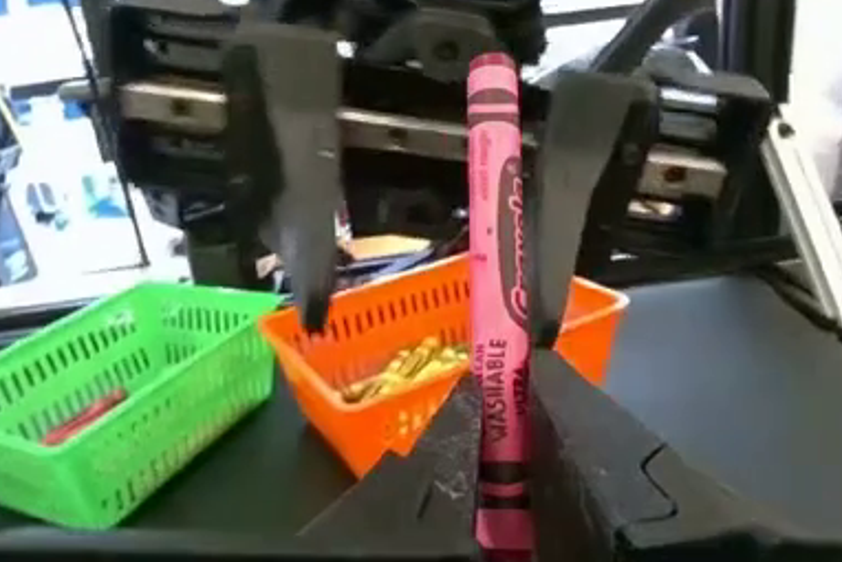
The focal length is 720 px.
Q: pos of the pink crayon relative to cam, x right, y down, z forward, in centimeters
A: (1.5, -3.1, 11.9)
